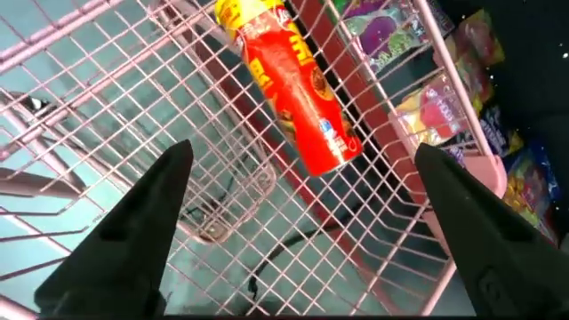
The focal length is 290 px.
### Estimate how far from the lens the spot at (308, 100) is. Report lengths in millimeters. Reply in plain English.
Its depth is about 273 millimeters.

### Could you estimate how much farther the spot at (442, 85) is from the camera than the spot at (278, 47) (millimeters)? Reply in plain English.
Around 233 millimeters deeper.

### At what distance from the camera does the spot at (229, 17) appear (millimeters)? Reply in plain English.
Somewhere near 273 millimeters.

